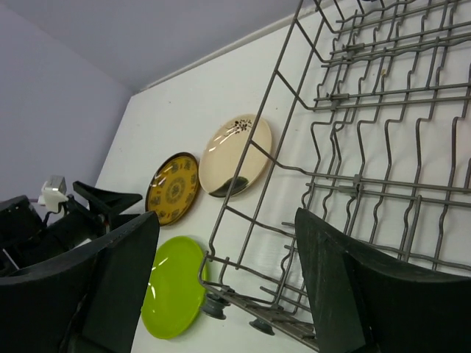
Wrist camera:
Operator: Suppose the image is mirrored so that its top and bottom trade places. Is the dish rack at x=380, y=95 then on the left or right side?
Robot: Right
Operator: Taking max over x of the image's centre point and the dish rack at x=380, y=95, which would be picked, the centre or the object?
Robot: The object
